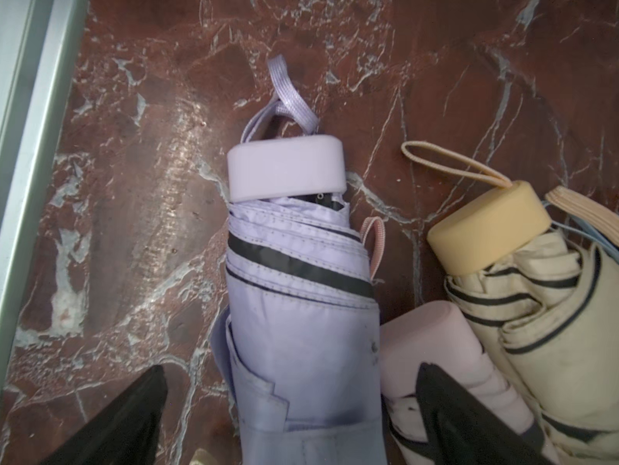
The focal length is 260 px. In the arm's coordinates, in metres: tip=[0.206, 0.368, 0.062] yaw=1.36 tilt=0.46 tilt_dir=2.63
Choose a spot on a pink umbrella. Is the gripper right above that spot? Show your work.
Pink umbrella: at (439, 333)
Going straight down, the gripper lands at: (294, 375)
Error right in the image ≈ 0.067 m
Error up in the image ≈ 0.007 m
Image right, in the arm's axes = (cos(yaw), sin(yaw)) = (cos(1.36), sin(1.36)) = (0.209, 0.978)
Image up, in the arm's axes = (-sin(yaw), cos(yaw)) = (-0.978, 0.209)
Move = error right × image right + error up × image up = 0.067 × (0.209, 0.978) + 0.007 × (-0.978, 0.209) = (0.007, 0.067) m
Target = tip + move = (0.206, 0.368) + (0.007, 0.067) = (0.213, 0.435) m
Length of the move = √(0.007² + 0.067²) = 0.067 m
Lined up (within 0.02 m)? 0.067 ≥ 0.02, so no
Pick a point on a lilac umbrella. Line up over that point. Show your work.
Lilac umbrella: at (301, 305)
Going straight down, the gripper lands at: (294, 375)
Error right in the image ≈ 0.002 m
Error up in the image ≈ 0.024 m
Image right, in the arm's axes = (cos(yaw), sin(yaw)) = (cos(1.36), sin(1.36)) = (0.209, 0.978)
Image up, in the arm's axes = (-sin(yaw), cos(yaw)) = (-0.978, 0.209)
Move = error right × image right + error up × image up = 0.002 × (0.209, 0.978) + 0.024 × (-0.978, 0.209) = (-0.023, 0.007) m
Target = tip + move = (0.206, 0.368) + (-0.023, 0.007) = (0.183, 0.375) m
Length of the move = √((-0.023)² + 0.007²) = 0.024 m
Already lined up (within 0.02 m)? 0.024 ≥ 0.02, so no
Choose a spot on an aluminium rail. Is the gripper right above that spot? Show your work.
Aluminium rail: at (0, 201)
Going straight down, the gripper lands at: (294, 375)
Error right in the image ≈ -0.145 m
Error up in the image ≈ 0.061 m
Image right, in the arm's axes = (cos(yaw), sin(yaw)) = (cos(1.36), sin(1.36)) = (0.209, 0.978)
Image up, in the arm's axes = (-sin(yaw), cos(yaw)) = (-0.978, 0.209)
Move = error right × image right + error up × image up = -0.145 × (0.209, 0.978) + 0.061 × (-0.978, 0.209) = (-0.090, -0.129) m
Target = tip + move = (0.206, 0.368) + (-0.090, -0.129) = (0.116, 0.239) m
Length of the move = √((-0.090)² + (-0.129)²) = 0.157 m
Lined up (within 0.02 m)? 0.157 ≥ 0.02, so no
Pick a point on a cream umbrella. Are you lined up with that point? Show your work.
Cream umbrella: at (556, 322)
Going straight down, the gripper lands at: (294, 375)
Error right in the image ≈ 0.116 m
Error up in the image ≈ 0.013 m
Image right, in the arm's axes = (cos(yaw), sin(yaw)) = (cos(1.36), sin(1.36)) = (0.209, 0.978)
Image up, in the arm's axes = (-sin(yaw), cos(yaw)) = (-0.978, 0.209)
Move = error right × image right + error up × image up = 0.116 × (0.209, 0.978) + 0.013 × (-0.978, 0.209) = (0.012, 0.116) m
Target = tip + move = (0.206, 0.368) + (0.012, 0.116) = (0.218, 0.484) m
Length of the move = √(0.012² + 0.116²) = 0.117 m
Lined up (within 0.02 m)? 0.117 ≥ 0.02, so no
